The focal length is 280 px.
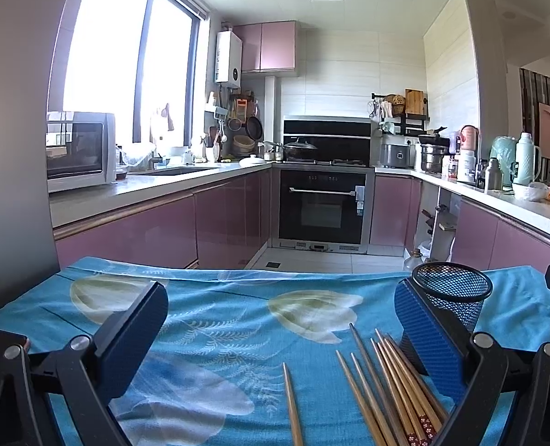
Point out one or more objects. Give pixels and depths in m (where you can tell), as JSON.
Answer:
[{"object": "blue floral tablecloth", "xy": [222, 319], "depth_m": 0.345}, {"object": "empty black mesh cup", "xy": [456, 297]}]

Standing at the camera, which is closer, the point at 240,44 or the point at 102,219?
the point at 102,219

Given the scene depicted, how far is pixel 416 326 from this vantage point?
0.09 meters

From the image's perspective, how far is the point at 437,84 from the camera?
2.15 metres

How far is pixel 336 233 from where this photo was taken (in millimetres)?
2529

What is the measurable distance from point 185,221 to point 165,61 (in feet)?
5.04

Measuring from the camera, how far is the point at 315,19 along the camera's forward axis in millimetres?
2302

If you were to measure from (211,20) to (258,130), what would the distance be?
1284 mm

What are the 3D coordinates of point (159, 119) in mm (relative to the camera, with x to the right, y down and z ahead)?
(-657, -576, 1431)

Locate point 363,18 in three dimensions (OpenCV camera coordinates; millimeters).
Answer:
(872, -2007, 2158)

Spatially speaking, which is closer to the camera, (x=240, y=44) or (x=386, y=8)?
(x=386, y=8)

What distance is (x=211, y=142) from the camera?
7.705ft

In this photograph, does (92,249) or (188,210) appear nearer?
(92,249)

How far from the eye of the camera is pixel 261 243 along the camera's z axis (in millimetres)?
2454

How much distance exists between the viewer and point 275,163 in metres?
2.51

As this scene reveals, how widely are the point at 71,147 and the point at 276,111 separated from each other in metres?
2.47

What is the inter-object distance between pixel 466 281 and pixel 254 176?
1900 mm

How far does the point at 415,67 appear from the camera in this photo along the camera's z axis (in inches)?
96.07
